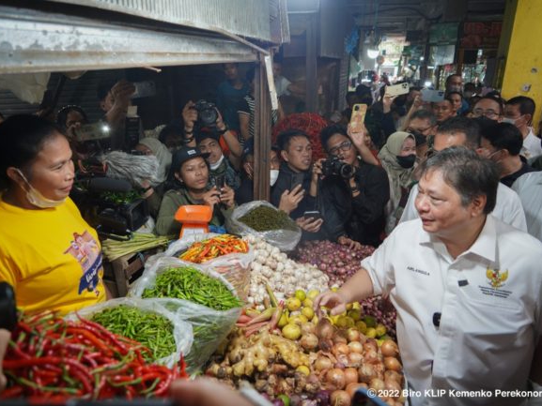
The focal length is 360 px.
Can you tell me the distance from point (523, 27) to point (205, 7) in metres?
7.46

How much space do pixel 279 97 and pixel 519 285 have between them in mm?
6705

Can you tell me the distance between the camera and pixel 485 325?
2.03m

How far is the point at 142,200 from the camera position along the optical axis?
3.33 meters

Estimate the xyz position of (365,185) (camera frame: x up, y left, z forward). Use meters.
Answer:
(0.20, -1.08, 4.08)

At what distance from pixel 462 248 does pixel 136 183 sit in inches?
115

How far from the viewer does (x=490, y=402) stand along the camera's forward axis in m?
2.13

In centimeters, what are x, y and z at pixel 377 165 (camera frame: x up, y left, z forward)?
(45, -127, 429)

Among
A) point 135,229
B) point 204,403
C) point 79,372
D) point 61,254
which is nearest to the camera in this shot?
point 204,403

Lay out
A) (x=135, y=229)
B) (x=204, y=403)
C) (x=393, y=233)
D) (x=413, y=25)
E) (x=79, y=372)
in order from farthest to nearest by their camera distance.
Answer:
(x=413, y=25), (x=135, y=229), (x=393, y=233), (x=79, y=372), (x=204, y=403)

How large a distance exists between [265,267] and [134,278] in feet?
4.35

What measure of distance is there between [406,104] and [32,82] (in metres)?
8.30

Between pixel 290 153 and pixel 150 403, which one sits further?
pixel 290 153

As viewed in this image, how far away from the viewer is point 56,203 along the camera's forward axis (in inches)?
81.2

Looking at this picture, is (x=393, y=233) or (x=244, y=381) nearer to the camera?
(x=244, y=381)

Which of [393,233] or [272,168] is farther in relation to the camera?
[272,168]

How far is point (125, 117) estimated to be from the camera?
490cm

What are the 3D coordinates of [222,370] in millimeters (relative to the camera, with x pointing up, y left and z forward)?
(-1003, 292, 2123)

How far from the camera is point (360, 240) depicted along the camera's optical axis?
424 centimetres

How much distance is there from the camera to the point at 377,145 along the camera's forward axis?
771 cm

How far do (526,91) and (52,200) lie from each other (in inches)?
335

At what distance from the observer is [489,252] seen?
1998 millimetres

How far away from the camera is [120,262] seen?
121 inches
